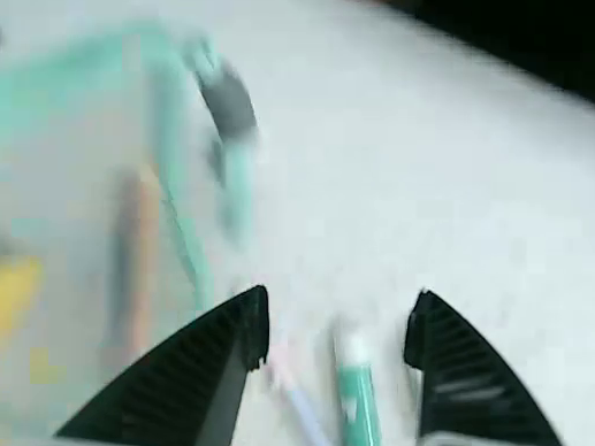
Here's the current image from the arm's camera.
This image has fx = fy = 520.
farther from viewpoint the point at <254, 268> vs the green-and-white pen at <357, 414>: point at <254, 268>
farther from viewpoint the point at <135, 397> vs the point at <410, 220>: point at <410, 220>
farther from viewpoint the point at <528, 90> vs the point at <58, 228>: point at <528, 90>
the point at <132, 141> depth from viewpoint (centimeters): 42.1
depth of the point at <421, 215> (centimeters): 40.3
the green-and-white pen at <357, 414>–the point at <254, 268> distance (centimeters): 12.2
